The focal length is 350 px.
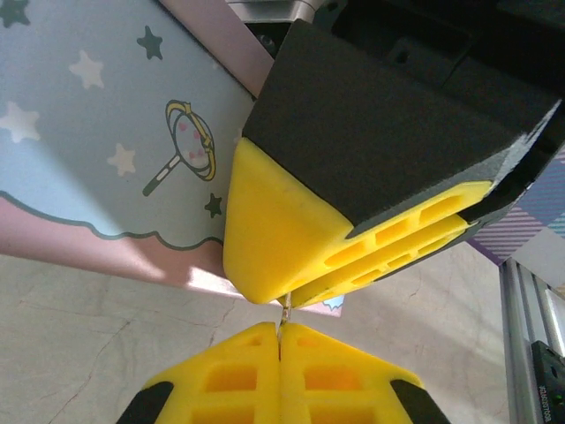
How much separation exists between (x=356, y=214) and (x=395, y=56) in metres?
0.040

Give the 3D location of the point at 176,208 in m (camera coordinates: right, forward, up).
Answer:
(-0.026, 0.090, 0.001)

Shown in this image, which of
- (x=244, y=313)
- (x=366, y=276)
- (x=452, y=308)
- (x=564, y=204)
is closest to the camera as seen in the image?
(x=366, y=276)

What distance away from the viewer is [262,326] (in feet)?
0.289

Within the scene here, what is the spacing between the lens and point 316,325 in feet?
0.923

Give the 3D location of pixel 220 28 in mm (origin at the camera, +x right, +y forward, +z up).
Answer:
(-15, 90, 48)

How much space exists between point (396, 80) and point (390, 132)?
0.012 m

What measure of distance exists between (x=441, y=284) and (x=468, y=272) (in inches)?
3.49

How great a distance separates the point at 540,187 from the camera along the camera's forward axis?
0.550 metres

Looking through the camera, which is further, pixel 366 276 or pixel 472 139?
pixel 366 276

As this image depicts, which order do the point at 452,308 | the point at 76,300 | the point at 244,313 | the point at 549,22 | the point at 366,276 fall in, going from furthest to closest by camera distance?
the point at 452,308 → the point at 244,313 → the point at 76,300 → the point at 366,276 → the point at 549,22

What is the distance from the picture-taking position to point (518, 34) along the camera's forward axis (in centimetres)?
6.9

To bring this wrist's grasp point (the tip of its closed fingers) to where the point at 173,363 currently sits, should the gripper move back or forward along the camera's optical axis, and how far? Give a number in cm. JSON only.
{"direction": "forward", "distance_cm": 11.4}

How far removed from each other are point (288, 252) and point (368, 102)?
0.127 ft

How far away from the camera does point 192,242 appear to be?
0.308 feet

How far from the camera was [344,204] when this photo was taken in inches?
2.91

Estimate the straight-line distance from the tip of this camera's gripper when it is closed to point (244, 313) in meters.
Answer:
0.171

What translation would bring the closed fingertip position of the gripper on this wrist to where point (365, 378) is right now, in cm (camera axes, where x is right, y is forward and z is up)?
(1.6, -2.8, 0.4)

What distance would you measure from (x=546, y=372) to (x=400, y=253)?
395mm

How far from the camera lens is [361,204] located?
73mm

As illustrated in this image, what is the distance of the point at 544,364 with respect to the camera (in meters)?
0.376

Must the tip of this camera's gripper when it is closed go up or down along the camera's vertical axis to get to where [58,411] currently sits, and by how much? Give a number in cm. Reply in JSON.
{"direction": "down", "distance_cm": 6.0}

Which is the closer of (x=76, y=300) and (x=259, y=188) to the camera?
(x=259, y=188)

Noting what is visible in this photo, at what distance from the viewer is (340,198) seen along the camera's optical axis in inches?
2.93

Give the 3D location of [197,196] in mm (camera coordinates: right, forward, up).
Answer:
(-22, 94, 5)

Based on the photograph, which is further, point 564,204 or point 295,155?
point 564,204

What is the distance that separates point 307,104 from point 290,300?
0.057 meters
